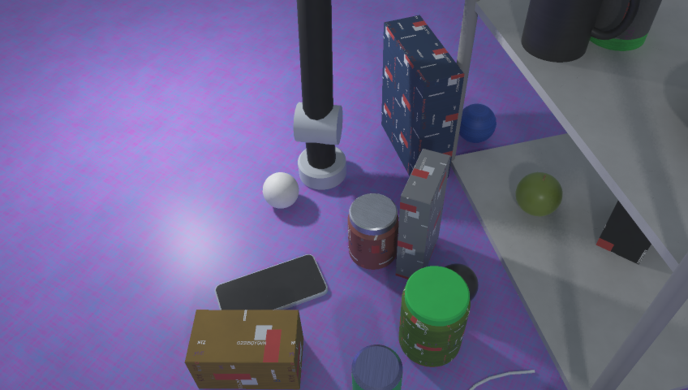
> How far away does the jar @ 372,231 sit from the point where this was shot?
0.758 meters
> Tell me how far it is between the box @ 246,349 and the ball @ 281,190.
0.275 meters
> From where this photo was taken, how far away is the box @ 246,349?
0.669 meters
